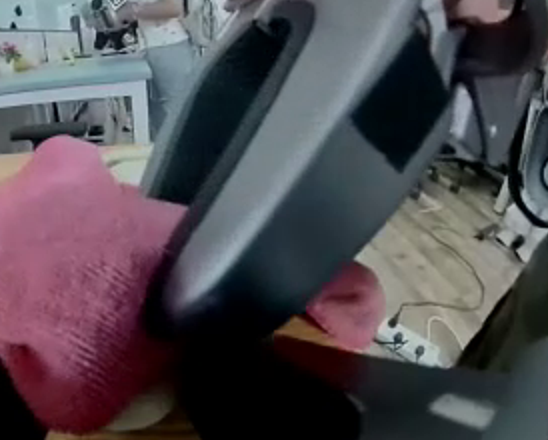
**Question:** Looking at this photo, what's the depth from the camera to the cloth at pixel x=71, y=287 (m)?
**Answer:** 0.058 m.

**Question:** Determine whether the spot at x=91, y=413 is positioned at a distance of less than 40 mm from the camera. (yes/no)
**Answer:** No.

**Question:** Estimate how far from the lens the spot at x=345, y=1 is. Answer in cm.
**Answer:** 7.5 cm.

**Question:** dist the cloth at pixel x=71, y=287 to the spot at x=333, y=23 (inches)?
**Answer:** 3.7 in.

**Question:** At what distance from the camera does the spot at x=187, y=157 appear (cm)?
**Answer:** 11.3 cm.

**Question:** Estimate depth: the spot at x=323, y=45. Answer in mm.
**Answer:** 73 mm.

